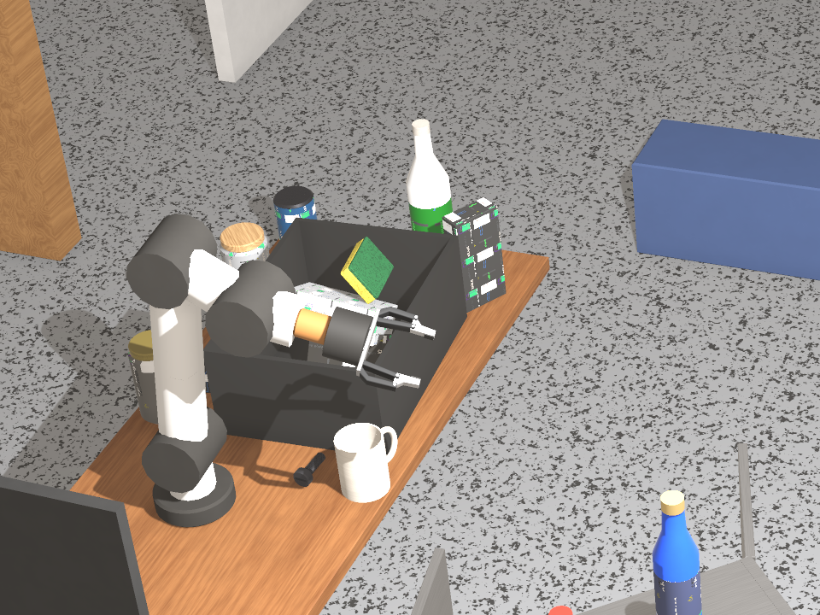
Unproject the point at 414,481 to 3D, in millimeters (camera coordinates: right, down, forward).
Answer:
(9, 349, 4828)

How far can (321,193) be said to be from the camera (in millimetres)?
5760

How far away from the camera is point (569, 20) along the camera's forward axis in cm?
633.5

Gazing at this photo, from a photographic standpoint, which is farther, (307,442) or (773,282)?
(773,282)

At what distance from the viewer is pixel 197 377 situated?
3667 millimetres

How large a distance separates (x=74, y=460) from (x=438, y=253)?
1.23 m

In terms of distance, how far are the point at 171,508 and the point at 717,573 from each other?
94.7 cm

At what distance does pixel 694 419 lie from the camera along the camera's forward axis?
489.4 centimetres

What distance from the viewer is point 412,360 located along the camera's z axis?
3949 mm

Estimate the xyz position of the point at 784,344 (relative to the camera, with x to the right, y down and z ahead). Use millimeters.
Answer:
(789, 78, 5069)

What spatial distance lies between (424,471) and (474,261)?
81.4 cm

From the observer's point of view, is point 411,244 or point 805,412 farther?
point 805,412

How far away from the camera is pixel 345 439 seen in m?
3.81

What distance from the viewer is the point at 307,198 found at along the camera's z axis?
171.30 inches

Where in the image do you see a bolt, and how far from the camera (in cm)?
[307, 472], 383.3 cm

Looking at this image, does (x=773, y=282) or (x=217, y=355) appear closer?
(x=217, y=355)

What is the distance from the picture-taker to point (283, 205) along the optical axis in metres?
4.34

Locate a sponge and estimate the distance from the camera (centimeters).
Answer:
(366, 270), 402.8 centimeters

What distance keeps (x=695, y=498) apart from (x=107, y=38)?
2549mm
